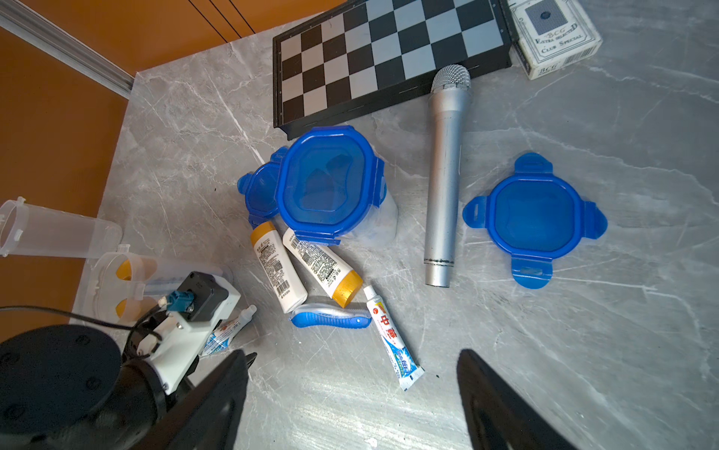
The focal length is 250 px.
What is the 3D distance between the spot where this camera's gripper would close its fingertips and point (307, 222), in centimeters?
11.2

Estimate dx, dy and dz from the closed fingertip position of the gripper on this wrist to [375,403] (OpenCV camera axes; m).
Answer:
(0.026, 0.140, 0.186)

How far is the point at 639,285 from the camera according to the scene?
226mm

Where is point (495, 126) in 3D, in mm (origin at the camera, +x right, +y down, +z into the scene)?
(171, -102, 298)

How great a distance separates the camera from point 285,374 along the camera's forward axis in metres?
0.32

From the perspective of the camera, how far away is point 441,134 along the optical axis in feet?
0.93

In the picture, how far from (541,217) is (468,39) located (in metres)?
0.20

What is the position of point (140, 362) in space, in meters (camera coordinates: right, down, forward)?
(-0.188, 0.119, 0.225)

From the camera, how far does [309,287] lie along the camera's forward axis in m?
0.34

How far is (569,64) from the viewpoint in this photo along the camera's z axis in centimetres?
28.4

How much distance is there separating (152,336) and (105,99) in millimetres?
686

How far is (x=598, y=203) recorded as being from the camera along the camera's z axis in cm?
24.9

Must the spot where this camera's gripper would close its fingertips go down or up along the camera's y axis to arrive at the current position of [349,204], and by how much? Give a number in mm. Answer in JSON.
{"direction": "up", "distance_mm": 61}

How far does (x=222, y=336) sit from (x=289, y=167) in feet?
0.90

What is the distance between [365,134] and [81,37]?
678 millimetres

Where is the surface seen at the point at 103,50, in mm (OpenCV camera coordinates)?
(-563, -358, 570)

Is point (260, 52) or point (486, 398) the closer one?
point (486, 398)

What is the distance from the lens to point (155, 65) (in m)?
0.60

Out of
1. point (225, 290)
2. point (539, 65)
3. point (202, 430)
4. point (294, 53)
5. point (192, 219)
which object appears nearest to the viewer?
point (202, 430)

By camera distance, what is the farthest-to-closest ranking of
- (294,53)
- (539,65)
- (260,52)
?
(260,52) > (294,53) > (539,65)

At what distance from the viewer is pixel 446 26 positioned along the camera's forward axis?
30.5 centimetres

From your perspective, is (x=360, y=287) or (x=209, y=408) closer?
(x=209, y=408)

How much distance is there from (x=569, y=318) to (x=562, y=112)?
0.661ft

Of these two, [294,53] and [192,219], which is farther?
[192,219]

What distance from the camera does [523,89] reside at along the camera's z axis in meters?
0.29

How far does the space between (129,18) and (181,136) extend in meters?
0.24

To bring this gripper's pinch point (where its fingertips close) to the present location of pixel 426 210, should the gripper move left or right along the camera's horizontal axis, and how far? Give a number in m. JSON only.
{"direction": "right", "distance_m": 0.084}
